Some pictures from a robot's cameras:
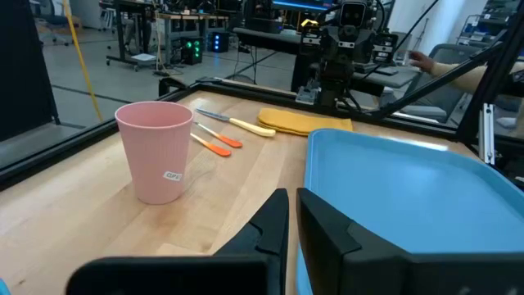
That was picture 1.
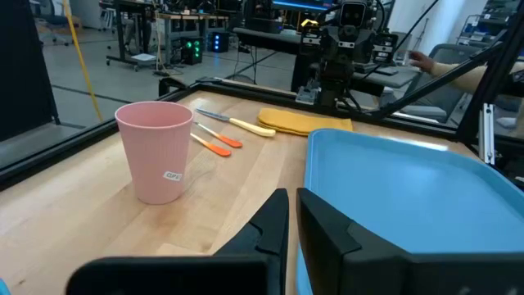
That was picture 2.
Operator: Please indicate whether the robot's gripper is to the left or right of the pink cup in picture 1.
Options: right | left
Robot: right
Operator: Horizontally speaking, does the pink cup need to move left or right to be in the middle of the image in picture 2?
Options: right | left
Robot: right
